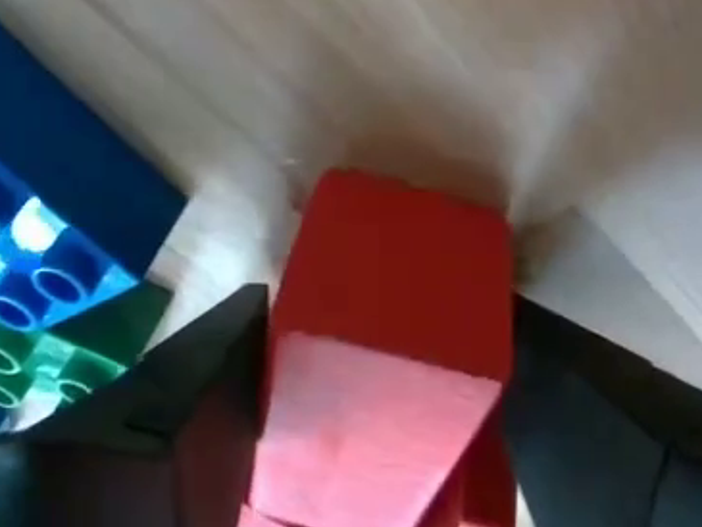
If someone said the green brick at (68, 360) is nearer the camera than the red block at (391, 354), would they be right or wrong? Wrong
Moving the center of a region of interest from the red block at (391, 354) over to the green brick at (68, 360), is the horizontal move to the right or left? Left
